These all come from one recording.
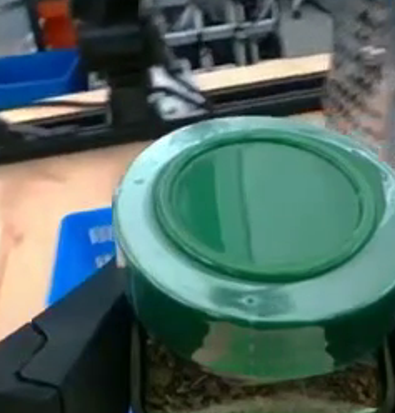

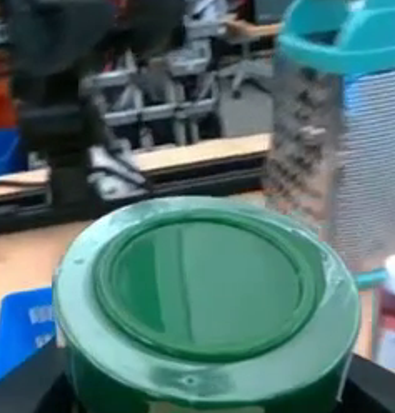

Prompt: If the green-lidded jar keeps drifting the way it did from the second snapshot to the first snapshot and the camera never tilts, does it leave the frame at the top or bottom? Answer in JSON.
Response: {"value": "top"}

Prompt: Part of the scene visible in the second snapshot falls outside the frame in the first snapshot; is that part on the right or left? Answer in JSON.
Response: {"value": "right"}

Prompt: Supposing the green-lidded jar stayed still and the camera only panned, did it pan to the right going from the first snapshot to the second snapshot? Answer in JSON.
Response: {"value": "yes"}

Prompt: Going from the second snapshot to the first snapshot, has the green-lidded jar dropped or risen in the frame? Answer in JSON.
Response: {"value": "risen"}

